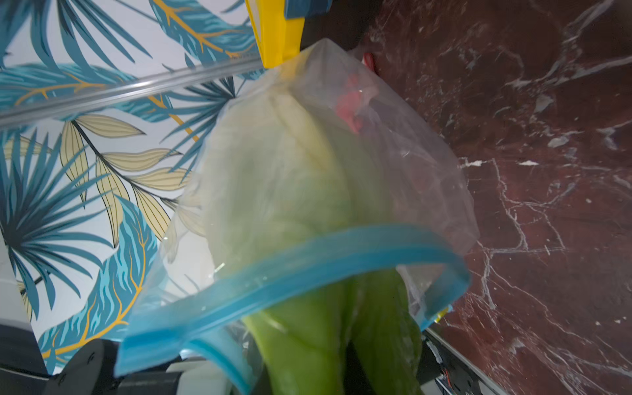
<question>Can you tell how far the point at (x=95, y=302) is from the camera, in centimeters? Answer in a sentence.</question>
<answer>Looking through the camera, the point at (x=95, y=302) is about 62.1 cm away.</answer>
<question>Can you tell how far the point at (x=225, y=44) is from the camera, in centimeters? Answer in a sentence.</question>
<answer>Looking through the camera, the point at (x=225, y=44) is about 60.2 cm away.</answer>
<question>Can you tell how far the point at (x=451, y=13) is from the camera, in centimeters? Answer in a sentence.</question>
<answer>Looking through the camera, the point at (x=451, y=13) is about 23.5 cm away.</answer>
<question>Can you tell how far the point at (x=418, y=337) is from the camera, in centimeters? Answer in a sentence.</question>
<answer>Looking through the camera, the point at (x=418, y=337) is about 8.4 cm away.</answer>
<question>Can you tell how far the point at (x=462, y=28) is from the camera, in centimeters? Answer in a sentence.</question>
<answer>Looking through the camera, the point at (x=462, y=28) is about 22.8 cm away.</answer>
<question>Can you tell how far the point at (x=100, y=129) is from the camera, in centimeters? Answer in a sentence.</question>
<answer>Looking through the camera, the point at (x=100, y=129) is about 63.1 cm away.</answer>
